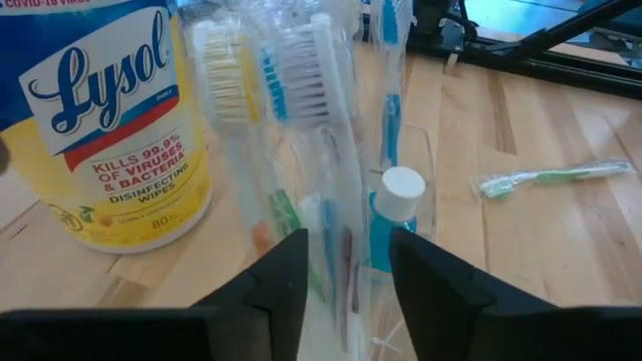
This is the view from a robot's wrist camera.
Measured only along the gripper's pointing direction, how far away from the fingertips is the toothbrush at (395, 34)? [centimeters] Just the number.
5.3

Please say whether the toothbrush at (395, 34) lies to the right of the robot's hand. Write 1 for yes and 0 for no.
1

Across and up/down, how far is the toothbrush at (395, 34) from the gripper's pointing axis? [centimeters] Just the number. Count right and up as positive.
(2.0, 6.8)

